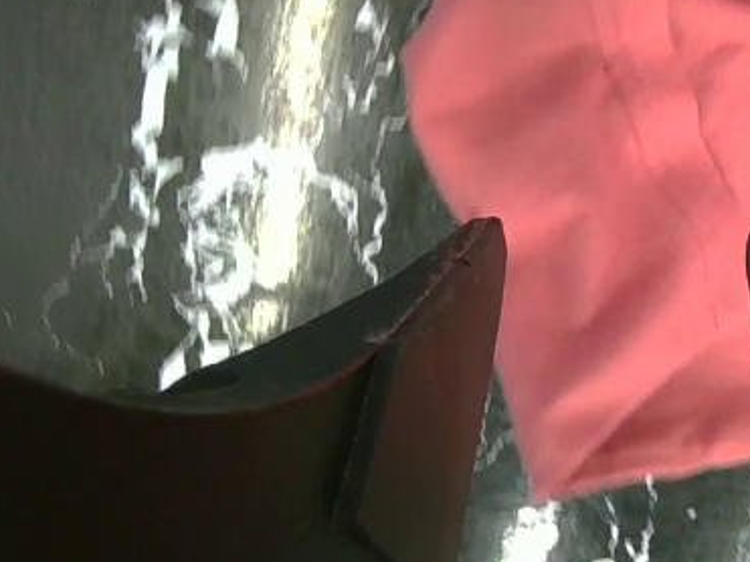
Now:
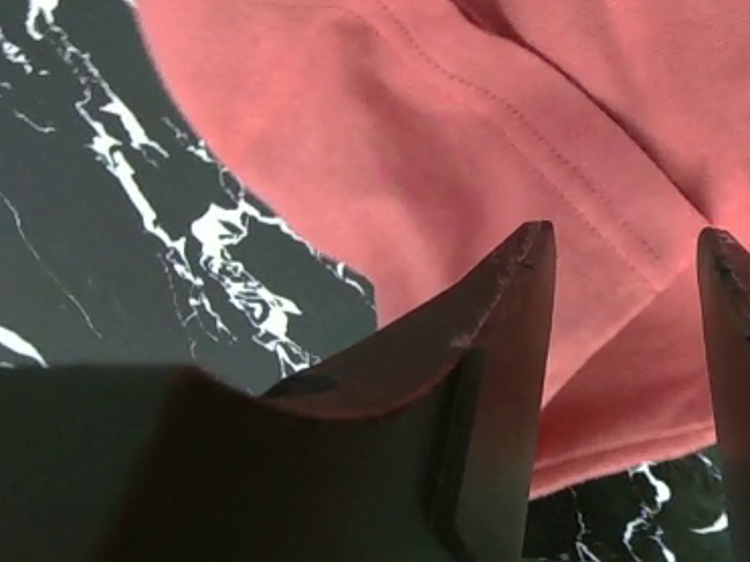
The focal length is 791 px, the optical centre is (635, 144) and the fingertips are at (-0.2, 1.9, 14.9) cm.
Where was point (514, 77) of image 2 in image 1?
[687, 147]
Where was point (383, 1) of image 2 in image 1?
[631, 51]
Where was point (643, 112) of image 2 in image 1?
out of view
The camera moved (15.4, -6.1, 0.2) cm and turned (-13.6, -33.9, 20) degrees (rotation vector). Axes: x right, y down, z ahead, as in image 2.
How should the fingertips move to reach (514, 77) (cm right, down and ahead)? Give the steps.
Same point in image 1: (687, 147)
Lens distortion: small
Corrected for the turn = (687, 147) rotated by (13.6, 33.9, -20) degrees = (1205, -195)
Parallax in x = 1205 − 514 = 691 px
Pixels from centre = 1205 − 635 = 570 px
Depth = (focal length × move right − pixels from centre × move ahead) ÷ parallax = (791 × 15.4 − 570 × 0.2) ÷ 691 = (12181.4 − 114) ÷ 691 = 12067.4 ÷ 691 = 17.5 cm
Right of the camera = (x − centre x) × depth ÷ focal length = (514 − 635) × 17.5 ÷ 791 = -2.7 cm
Down from the camera = (y − centre y) × depth ÷ focal length = (77 − 144) × 17.5 ÷ 791 = -1.5 cm
From the fingertips = (right, down, depth) − fingertips = (-2.7, -1.5, 17.5) − (-0.2, 1.9, 14.9) = (-2.5, -3.4, 2.6) cm
Between the fingers? no
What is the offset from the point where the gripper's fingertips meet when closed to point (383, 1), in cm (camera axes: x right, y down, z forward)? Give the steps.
Same point in image 1: (631, 51)
Lens distortion: small
Corrected for the turn = (631, 51) rotated by (13.6, 33.9, -20) degrees = (1085, -276)
Parallax in x = 1085 − 383 = 702 px
Pixels from centre = 1085 − 635 = 450 px
Depth = (focal length × move right − pixels from centre × move ahead) ÷ parallax = (791 × 15.4 − 450 × 0.2) ÷ 702 = (12181.4 − 90) ÷ 702 = 12091.4 ÷ 702 = 17.2 cm
Right of the camera = (x − centre x) × depth ÷ focal length = (383 − 635) × 17.2 ÷ 791 = -5.5 cm
Down from the camera = (y − centre y) × depth ÷ focal length = (1 − 144) × 17.2 ÷ 791 = -3.1 cm
From the fingertips = (right, down, depth) − fingertips = (-5.5, -3.1, 17.2) − (-0.2, 1.9, 14.9) = (-5.3, -5.0, 2.3) cm
Between the fingers? no
